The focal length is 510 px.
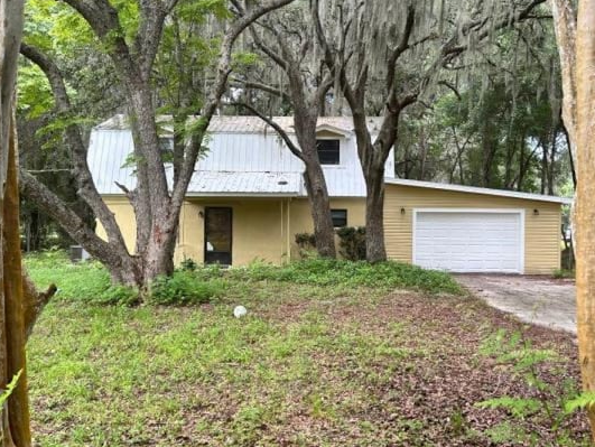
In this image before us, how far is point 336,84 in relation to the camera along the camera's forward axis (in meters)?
10.9

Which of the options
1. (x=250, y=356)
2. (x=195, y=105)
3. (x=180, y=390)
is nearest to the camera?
(x=180, y=390)

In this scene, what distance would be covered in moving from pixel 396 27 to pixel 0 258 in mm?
9193

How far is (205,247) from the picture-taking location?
588 inches

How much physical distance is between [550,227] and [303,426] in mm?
13216

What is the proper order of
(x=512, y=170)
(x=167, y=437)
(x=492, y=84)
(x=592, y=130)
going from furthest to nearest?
(x=512, y=170), (x=492, y=84), (x=167, y=437), (x=592, y=130)

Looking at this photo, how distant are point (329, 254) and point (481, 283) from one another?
11.7 ft

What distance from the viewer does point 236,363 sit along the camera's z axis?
4.63m

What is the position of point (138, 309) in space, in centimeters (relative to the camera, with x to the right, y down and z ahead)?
(-218, 118, 699)

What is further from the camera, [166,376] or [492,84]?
[492,84]

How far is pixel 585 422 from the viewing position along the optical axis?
3370 millimetres

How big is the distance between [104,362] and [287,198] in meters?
10.3

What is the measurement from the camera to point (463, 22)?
31.4ft

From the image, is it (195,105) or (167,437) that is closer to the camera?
(167,437)

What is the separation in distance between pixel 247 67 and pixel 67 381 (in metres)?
9.75

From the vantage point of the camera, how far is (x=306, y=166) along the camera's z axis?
12532 mm

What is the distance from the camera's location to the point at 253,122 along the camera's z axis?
16328 mm

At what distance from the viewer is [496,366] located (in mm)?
4473

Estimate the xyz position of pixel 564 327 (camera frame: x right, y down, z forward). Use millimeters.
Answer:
(3395, 1326, 6477)

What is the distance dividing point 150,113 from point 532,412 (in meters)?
6.36

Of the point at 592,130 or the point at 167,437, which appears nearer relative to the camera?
the point at 592,130

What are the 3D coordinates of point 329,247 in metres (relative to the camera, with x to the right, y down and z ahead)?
(0.80, 0.58, 12.56)

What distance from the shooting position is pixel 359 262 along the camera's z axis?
38.1 feet
